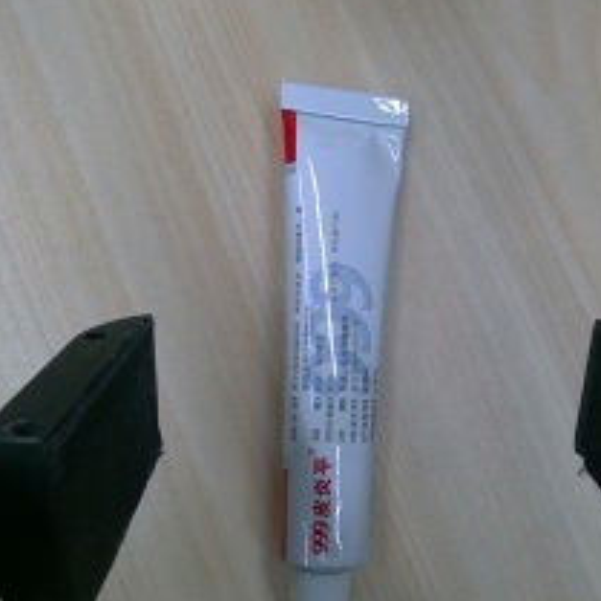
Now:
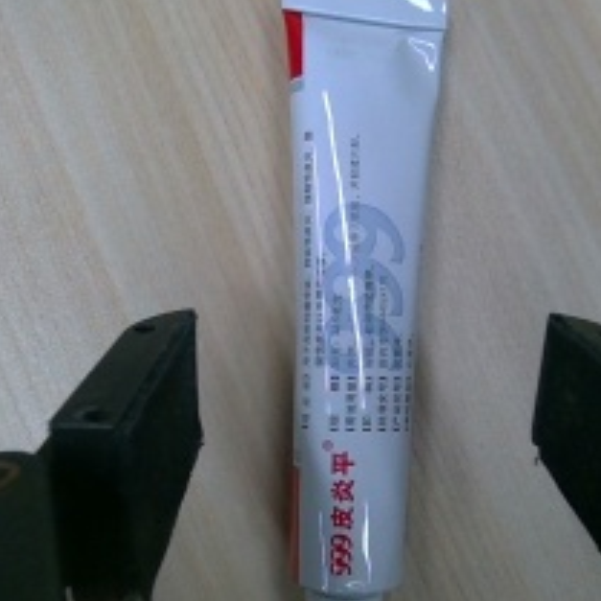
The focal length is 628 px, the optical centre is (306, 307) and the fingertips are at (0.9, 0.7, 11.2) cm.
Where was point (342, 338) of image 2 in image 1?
[323, 368]
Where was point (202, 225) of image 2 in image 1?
[212, 275]
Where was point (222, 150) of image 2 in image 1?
[229, 216]
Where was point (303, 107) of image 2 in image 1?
[295, 187]
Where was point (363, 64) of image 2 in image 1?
[343, 153]
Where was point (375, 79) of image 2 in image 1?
[352, 165]
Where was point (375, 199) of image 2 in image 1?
[351, 261]
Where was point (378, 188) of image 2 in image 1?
[353, 252]
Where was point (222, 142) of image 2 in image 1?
[229, 209]
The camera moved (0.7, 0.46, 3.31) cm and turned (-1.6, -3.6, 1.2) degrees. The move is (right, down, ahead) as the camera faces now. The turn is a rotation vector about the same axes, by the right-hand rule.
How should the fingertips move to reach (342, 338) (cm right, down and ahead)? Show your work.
Match in image 1: (323, 368)
Lens distortion: small
Without the rotation = (323, 368) rotated by (1.6, 3.6, -1.2) degrees = (364, 350)
Shift in x = 364 - 342 = 22 px
Pixels from centre = 364 - 306 = 58 px
Depth = (focal length × move right - pixels from centre × move ahead) / shift = (628 × 0.7 - 58 × 3.31) / 22 = (439.6 - 191.98) / 22 = 247.62 / 22 = 11.3 cm
Right of the camera = (x - centre x) × depth / focal length = (342 - 306) × 11.3 / 628 = 0.6 cm
Down from the camera = (y - centre y) × depth / focal length = (338 - 307) × 11.3 / 628 = 0.6 cm
Offset = (right, down, depth) - fingertips = (0.6, 0.6, 11.3) - (0.9, 0.7, 11.2) = (-0.3, -0.1, 0.1) cm
Would closing now pinch that exact spot? yes
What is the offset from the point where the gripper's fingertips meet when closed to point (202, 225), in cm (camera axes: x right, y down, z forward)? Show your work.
Match in image 1: (212, 275)
Lens distortion: small
Without the rotation = (212, 275) rotated by (1.6, 3.6, -1.2) degrees = (251, 259)
Shift in x = 251 - 202 = 49 px
Pixels from centre = 251 - 306 = -55 px
Depth = (focal length × move right - pixels from centre × move ahead) / shift = (628 × 0.7 - (-55) × 3.31) / 49 = (439.6 - (-182.05)) / 49 = 621.65 / 49 = 12.7 cm
Right of the camera = (x - centre x) × depth / focal length = (202 - 306) × 12.7 / 628 = -2.1 cm
Down from the camera = (y - centre y) × depth / focal length = (225 - 307) × 12.7 / 628 = -1.7 cm
Offset = (right, down, depth) - fingertips = (-2.1, -1.7, 12.7) - (0.9, 0.7, 11.2) = (-3.0, -2.4, 1.5) cm
Would closing now pinch that exact spot? no
